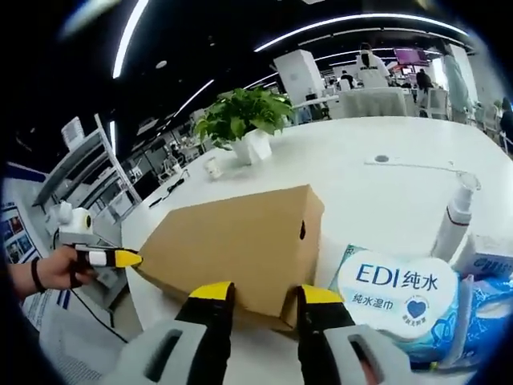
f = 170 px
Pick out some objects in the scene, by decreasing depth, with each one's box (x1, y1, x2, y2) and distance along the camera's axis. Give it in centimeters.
1. white chair: [181, 147, 200, 164]; 534.7 cm
2. white chair: [158, 159, 174, 184]; 437.6 cm
3. white chair: [339, 79, 351, 91]; 336.1 cm
4. white chair: [340, 87, 408, 117]; 69.6 cm
5. small white cup: [204, 157, 223, 180]; 67.0 cm
6. green potted plant: [196, 88, 293, 164]; 48.7 cm

